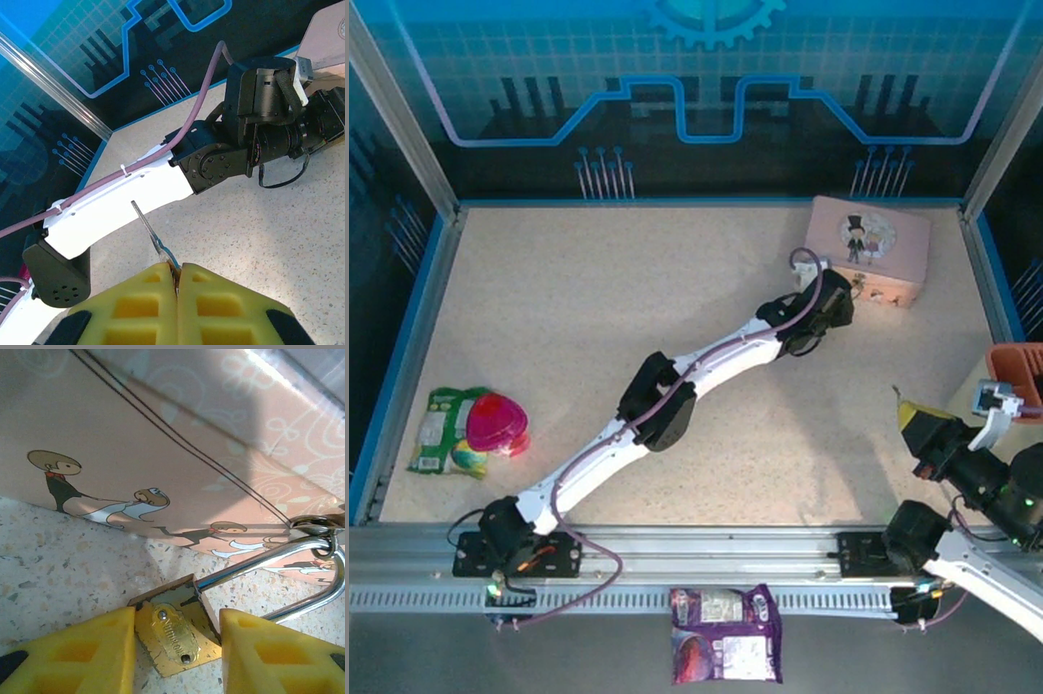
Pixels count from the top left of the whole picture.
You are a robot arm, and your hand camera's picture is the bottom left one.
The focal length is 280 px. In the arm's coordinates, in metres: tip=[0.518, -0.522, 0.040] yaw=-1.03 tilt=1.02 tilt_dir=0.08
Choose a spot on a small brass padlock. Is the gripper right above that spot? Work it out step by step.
Small brass padlock: at (171, 635)
Spot straight below the gripper: (177, 624)
Gap right in the image ≈ 0.000 m
Gap up in the image ≈ -0.004 m
Image right, in the arm's axes = (cos(yaw), sin(yaw)) = (cos(-1.03), sin(-1.03)) = (0.515, -0.857)
Image up, in the arm's axes = (-sin(yaw), cos(yaw)) = (0.857, 0.515)
Move = gap right × image right + gap up × image up = 0.000 × (0.515, -0.857) + (-0.004) × (0.857, 0.515) = (-0.003, -0.002) m
Goal = tip + move = (0.518, -0.522) + (-0.003, -0.002) = (0.515, -0.524) m
Length of the move = √((-0.003)² + (-0.002)²) = 0.004 m
Lined up (within 0.02 m)? 0.004 < 0.02, so yes
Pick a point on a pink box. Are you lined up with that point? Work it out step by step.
Pink box: at (159, 435)
Spot straight below the gripper: (177, 624)
Gap right in the image ≈ -0.035 m
Gap up in the image ≈ 0.034 m
Image right, in the arm's axes = (cos(yaw), sin(yaw)) = (cos(-1.03), sin(-1.03)) = (0.515, -0.857)
Image up, in the arm's axes = (-sin(yaw), cos(yaw)) = (0.857, 0.515)
Move = gap right × image right + gap up × image up = -0.035 × (0.515, -0.857) + 0.034 × (0.857, 0.515) = (0.011, 0.048) m
Goal = tip + move = (0.518, -0.522) + (0.011, 0.048) = (0.529, -0.474) m
Length of the move = √(0.011² + 0.048²) = 0.049 m
Lined up (within 0.02 m)? 0.049 ≥ 0.02, so no
